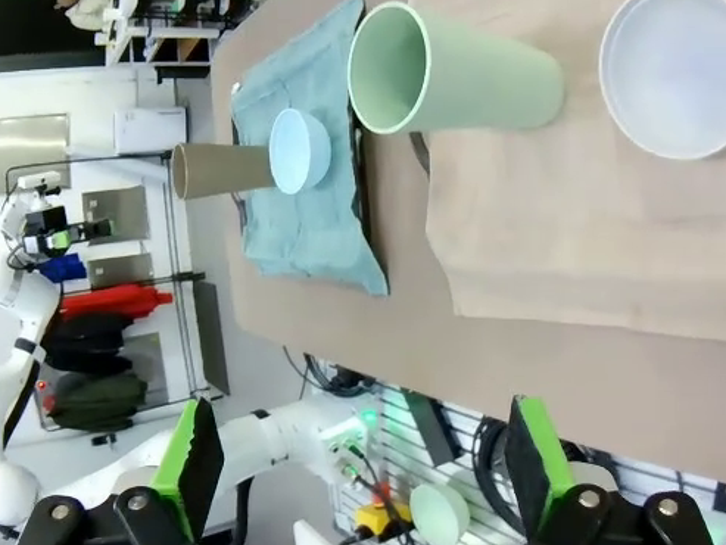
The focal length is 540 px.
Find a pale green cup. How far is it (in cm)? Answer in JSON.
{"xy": [458, 84], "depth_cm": 31.7}
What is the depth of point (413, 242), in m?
0.59
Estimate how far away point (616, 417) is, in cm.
39.8
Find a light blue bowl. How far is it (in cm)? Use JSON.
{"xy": [301, 146], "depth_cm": 66.3}
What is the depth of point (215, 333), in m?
4.11
